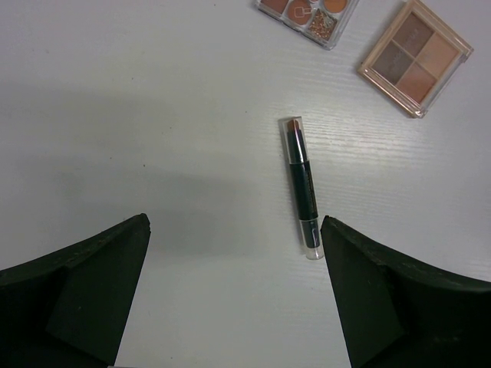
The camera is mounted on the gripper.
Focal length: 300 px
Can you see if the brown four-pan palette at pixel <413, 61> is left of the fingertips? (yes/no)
no

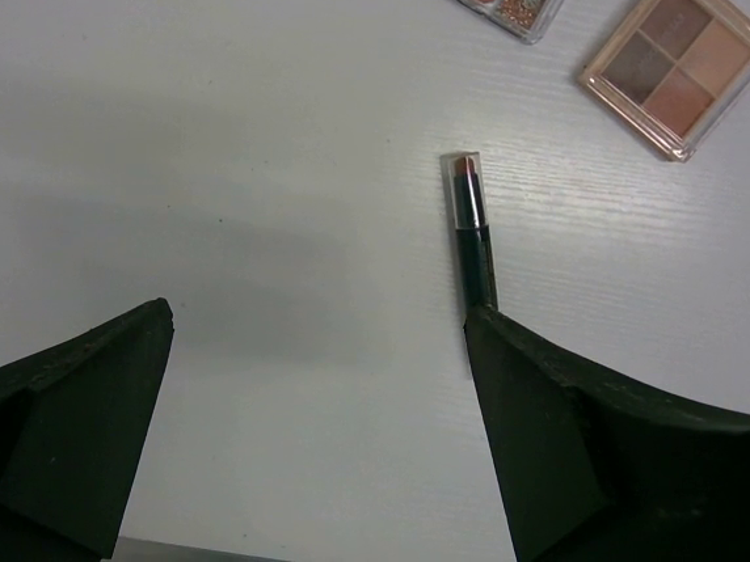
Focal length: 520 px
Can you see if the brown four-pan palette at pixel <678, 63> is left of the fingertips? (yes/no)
no

